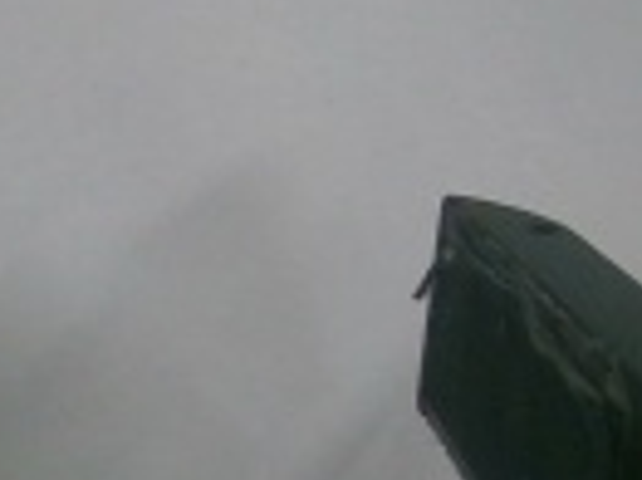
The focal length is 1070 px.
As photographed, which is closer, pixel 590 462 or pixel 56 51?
pixel 590 462

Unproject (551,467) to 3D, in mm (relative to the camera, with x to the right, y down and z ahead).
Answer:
(17, 18, 85)

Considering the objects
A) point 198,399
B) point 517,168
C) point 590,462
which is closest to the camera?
point 590,462

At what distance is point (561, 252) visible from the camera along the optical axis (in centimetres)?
9.6

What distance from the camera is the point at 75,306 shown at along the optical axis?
0.408ft

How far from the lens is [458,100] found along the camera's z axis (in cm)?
15.4

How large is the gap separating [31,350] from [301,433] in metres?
0.034

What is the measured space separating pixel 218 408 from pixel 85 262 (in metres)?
0.024

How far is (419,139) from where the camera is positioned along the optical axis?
0.149m

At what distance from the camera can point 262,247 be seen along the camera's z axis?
135mm

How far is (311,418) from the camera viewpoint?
0.424 feet

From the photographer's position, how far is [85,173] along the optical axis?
0.131 m

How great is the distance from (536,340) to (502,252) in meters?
0.011

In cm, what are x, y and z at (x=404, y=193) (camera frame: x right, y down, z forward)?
(1.0, -0.6, 14.5)

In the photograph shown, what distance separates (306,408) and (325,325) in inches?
0.44

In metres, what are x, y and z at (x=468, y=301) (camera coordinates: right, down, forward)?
(0.013, 0.006, 0.100)

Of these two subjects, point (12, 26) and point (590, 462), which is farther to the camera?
point (12, 26)

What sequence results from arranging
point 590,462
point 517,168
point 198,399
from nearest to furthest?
point 590,462 < point 198,399 < point 517,168

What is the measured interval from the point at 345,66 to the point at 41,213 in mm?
48

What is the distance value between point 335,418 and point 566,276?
0.047m

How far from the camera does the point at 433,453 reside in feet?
0.436

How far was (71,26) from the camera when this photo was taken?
138mm
